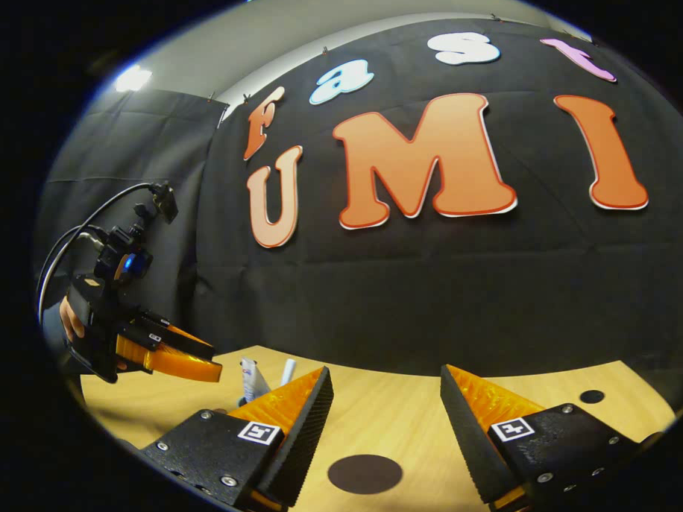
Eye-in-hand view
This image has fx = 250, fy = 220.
Measured from the camera, the toothpaste @ (251, 380) is 11.1 inches away.
Looking at the spot at (370, 200) and the spot at (448, 296), the camera sits closer to the spot at (448, 296).
Of the spot at (540, 334) and the spot at (550, 402), the shallower in depth is the spot at (550, 402).
